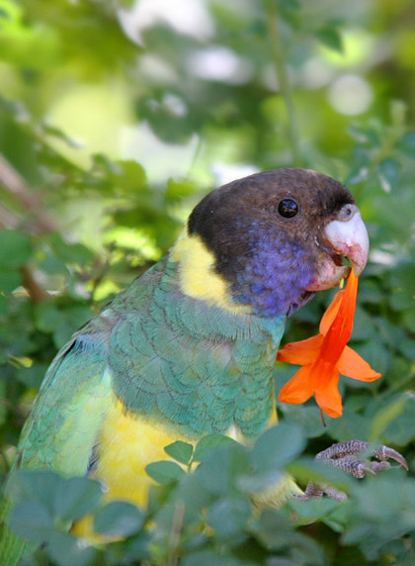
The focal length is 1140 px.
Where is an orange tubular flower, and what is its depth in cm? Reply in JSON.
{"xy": [327, 356], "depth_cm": 33.0}
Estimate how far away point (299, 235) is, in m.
0.345
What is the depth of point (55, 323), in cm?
36.4
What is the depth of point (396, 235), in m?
0.355
